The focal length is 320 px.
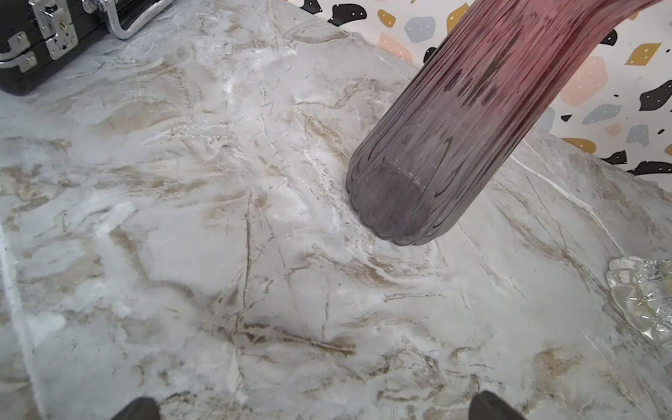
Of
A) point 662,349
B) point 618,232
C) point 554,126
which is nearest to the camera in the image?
point 662,349

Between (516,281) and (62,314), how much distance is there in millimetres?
349

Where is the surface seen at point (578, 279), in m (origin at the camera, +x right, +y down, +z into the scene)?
(0.239, 0.065, 0.336)

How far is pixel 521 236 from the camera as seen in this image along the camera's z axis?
0.34 metres

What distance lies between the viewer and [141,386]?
169 millimetres

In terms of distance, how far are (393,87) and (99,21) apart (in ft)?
1.00

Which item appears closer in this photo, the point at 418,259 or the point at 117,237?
the point at 117,237

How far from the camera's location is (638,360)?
0.31 metres

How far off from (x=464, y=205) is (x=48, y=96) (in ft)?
1.09

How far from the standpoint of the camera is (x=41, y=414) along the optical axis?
14.9cm

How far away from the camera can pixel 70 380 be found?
0.524 feet

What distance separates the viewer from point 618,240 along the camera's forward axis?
394 millimetres

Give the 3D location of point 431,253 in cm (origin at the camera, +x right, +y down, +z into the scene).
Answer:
(8.4, 3.7, 29.0)

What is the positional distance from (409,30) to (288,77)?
20.2 centimetres

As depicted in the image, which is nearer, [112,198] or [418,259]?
[112,198]

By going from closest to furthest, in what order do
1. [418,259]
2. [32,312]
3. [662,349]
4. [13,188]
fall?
[32,312] < [13,188] < [418,259] < [662,349]

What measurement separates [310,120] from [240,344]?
0.21 meters

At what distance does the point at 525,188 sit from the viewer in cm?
38.6

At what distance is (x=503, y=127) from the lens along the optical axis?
8.01 inches

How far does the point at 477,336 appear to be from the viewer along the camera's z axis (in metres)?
0.26

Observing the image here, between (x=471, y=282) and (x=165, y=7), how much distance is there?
15.78 inches

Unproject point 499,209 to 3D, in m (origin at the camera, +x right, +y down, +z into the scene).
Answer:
(0.169, 0.001, 0.352)

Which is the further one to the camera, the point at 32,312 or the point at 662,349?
the point at 662,349
